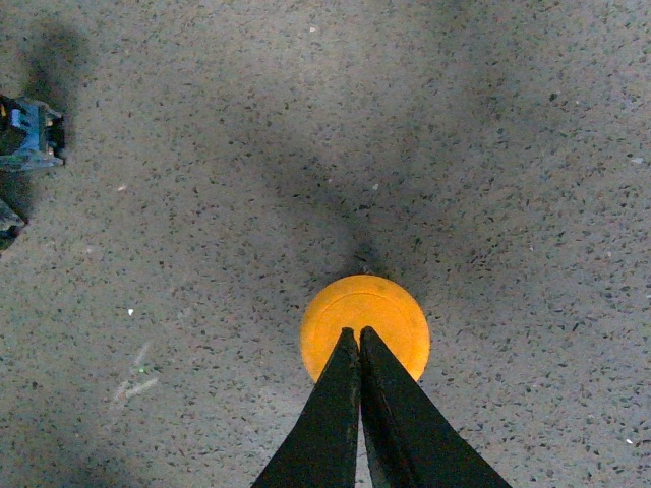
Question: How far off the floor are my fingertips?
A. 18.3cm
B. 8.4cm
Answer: B.

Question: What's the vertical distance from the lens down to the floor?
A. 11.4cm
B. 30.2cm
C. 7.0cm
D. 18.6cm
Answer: D.

